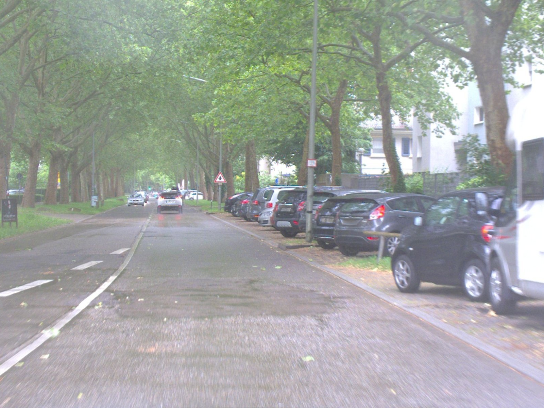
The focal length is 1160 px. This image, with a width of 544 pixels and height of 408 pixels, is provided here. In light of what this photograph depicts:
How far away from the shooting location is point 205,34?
4103 centimetres

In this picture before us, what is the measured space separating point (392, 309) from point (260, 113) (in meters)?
49.3

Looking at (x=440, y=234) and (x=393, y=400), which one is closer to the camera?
(x=393, y=400)

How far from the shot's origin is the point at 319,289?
18730mm

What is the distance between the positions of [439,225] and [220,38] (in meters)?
24.7

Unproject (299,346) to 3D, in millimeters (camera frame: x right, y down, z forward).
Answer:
(274, 1429, 11799)

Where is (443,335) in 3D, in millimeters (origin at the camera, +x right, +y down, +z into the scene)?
(1830, 1389, 12459)

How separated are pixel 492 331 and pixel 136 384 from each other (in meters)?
5.04

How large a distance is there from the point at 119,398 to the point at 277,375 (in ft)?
5.40

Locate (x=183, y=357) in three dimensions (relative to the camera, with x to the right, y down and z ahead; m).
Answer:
(-0.83, 1.43, 10.96)

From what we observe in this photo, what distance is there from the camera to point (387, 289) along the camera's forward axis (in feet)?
61.0

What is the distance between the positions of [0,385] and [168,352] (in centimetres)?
249

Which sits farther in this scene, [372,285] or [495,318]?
[372,285]

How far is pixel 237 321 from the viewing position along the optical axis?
14.1m

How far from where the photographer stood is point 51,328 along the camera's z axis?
13.4 meters

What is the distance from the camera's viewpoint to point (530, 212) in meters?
12.8

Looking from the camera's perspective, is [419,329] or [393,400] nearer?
[393,400]

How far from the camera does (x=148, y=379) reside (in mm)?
9553

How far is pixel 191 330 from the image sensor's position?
1301 cm

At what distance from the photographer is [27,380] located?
369 inches

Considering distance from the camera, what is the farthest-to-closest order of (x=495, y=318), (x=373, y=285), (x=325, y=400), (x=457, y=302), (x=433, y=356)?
(x=373, y=285)
(x=457, y=302)
(x=495, y=318)
(x=433, y=356)
(x=325, y=400)

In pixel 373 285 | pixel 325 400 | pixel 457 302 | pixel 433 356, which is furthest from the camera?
pixel 373 285

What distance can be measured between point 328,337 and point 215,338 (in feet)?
3.96
